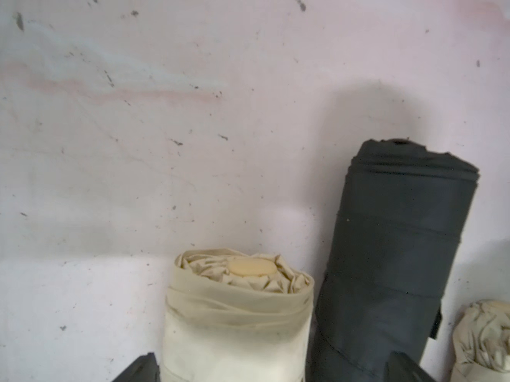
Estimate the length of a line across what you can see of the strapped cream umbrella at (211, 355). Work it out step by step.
Real size: about 5.8 cm
Edges: (161, 351), (305, 363)
Size in pixels = sqrt((305 - 161)^2 + (363 - 351)^2) = 144 px
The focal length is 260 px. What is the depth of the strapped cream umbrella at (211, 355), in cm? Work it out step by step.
Depth = focal length * real size / size in pixels = 260 * 5.8 / 144 = 10.5 cm
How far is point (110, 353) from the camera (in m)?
0.129
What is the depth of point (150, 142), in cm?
12.0
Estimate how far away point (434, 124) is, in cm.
15.7
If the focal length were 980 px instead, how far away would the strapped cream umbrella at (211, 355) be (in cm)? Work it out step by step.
Depth = focal length * real size / size in pixels = 980 * 5.8 / 144 = 39.5 cm
